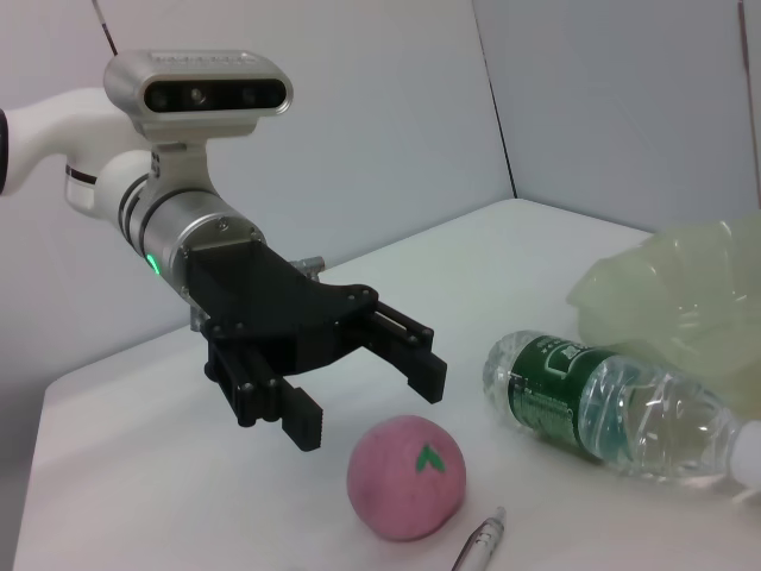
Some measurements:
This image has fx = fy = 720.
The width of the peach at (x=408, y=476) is 2.7 in.
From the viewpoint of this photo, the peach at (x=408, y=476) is 15.4 in away.
